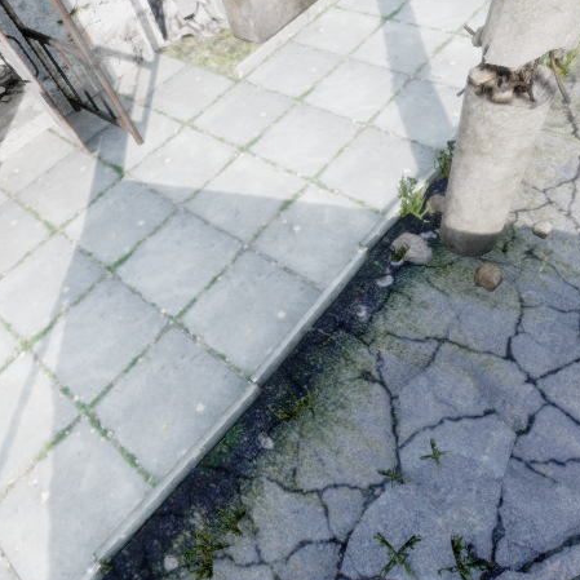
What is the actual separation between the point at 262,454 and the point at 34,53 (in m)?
5.57

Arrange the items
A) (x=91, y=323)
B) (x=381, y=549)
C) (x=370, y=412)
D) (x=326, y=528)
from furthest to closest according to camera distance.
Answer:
(x=91, y=323), (x=370, y=412), (x=326, y=528), (x=381, y=549)

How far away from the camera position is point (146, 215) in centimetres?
455

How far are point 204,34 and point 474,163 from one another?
5.37m

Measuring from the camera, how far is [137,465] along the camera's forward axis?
3.11 metres

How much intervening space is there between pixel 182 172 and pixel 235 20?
2741 mm

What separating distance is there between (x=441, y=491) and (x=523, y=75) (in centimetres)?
263

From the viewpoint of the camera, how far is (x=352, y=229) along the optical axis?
392 centimetres

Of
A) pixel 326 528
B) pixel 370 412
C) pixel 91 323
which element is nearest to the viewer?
pixel 326 528

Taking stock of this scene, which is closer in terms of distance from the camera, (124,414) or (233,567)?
(233,567)

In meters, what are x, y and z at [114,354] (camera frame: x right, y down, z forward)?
(-1.53, 0.57, 3.67)

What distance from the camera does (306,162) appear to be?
453 cm

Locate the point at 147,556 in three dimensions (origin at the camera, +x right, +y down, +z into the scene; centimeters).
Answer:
(-95, 179, 276)

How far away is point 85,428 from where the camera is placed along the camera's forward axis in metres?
3.35

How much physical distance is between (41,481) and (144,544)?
1008mm

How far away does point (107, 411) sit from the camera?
339cm

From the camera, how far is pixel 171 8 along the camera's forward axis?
656 centimetres

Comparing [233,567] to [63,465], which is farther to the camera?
[63,465]

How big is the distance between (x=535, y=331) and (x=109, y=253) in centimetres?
400

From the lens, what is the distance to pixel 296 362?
3.30 meters

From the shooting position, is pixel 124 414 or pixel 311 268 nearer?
pixel 124 414

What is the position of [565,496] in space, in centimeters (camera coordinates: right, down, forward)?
(168, 126, 241)

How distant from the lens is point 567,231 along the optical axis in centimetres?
347
